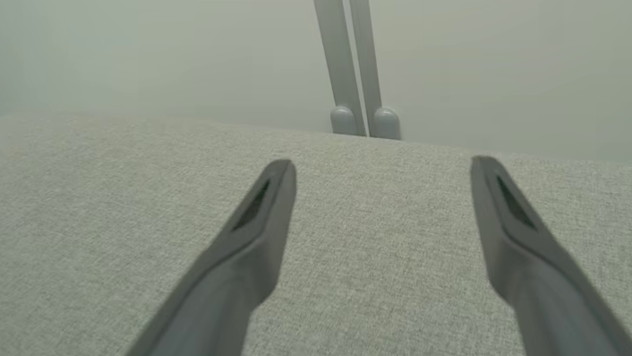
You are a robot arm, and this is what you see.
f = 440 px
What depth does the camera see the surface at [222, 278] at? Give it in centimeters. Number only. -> 7.9
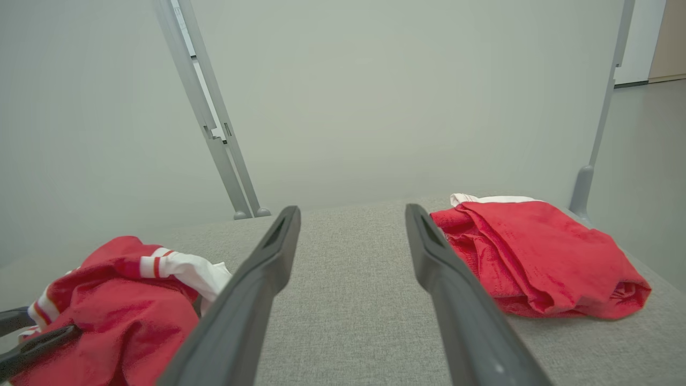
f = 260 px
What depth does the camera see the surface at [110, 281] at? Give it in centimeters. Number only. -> 19.7
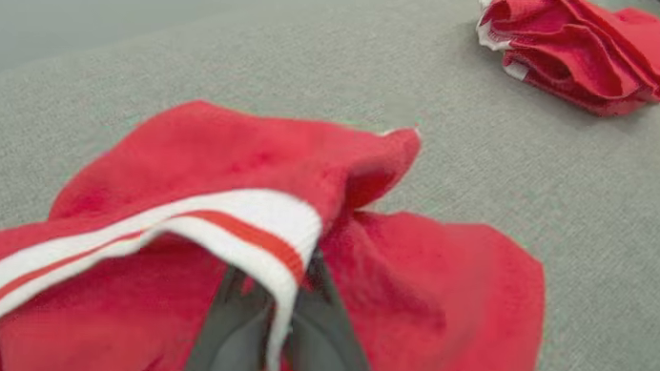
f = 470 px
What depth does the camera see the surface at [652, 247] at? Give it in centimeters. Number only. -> 30.3
